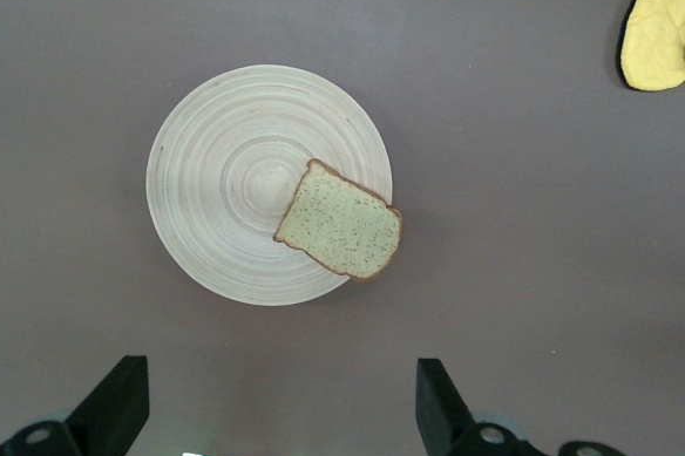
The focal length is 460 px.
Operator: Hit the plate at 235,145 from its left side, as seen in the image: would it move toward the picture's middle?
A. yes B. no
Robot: A.
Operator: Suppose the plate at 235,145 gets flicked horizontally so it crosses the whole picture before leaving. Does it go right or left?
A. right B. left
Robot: A.
